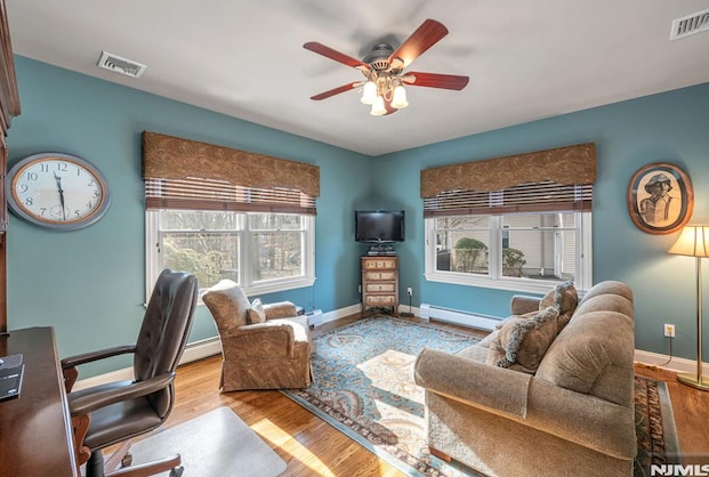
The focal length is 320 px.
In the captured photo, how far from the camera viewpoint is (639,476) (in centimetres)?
170

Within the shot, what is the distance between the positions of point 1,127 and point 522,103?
3923mm

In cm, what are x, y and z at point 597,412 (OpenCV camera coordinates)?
(101, 72, 130)

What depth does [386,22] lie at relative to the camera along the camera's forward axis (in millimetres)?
1957

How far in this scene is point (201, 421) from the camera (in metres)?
2.23

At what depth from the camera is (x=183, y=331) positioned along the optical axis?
4.81 feet

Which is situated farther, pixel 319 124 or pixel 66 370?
pixel 319 124

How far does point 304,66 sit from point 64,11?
145 centimetres

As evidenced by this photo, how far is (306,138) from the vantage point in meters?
4.34

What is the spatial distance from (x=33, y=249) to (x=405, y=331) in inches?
146

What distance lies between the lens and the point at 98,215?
263 cm

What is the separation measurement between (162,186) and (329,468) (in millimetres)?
2764

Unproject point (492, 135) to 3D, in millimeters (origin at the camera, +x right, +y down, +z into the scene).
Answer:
(1783, -1333, 4084)

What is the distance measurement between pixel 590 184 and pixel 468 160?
1.42m

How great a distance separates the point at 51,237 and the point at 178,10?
6.50ft

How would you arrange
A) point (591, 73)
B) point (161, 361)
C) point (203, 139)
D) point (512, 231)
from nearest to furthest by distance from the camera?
point (161, 361) → point (591, 73) → point (203, 139) → point (512, 231)

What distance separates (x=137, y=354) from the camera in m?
1.77

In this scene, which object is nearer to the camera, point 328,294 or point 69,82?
point 69,82

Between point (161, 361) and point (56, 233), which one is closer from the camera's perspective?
point (161, 361)

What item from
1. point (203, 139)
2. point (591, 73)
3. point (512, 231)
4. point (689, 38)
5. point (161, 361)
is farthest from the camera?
point (512, 231)

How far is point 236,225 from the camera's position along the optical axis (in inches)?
145

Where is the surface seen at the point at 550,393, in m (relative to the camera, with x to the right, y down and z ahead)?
(0.88, 0.70, 1.41)

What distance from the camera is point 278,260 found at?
4112 mm
